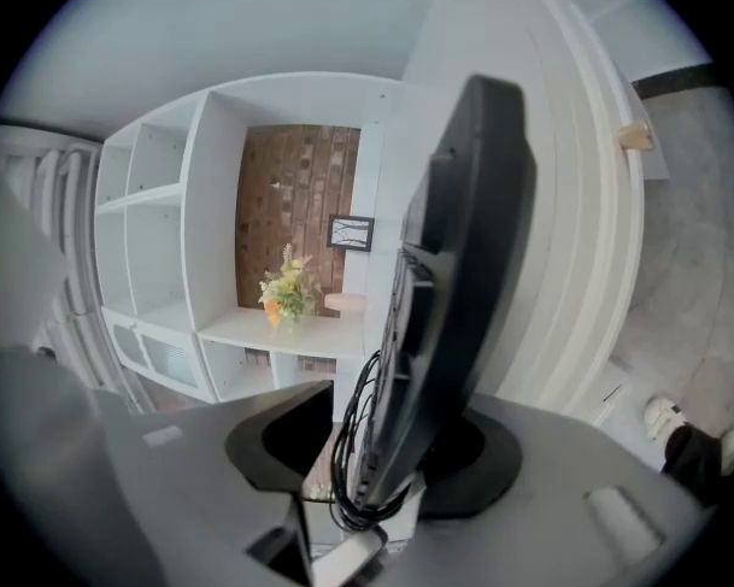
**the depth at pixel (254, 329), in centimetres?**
49.0 centimetres

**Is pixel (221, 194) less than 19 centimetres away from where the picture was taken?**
Nope

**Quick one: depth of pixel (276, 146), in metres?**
0.535 metres

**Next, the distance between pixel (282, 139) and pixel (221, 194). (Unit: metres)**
0.320 metres

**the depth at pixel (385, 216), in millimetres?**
392 millimetres

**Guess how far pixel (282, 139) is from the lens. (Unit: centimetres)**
52.9 centimetres

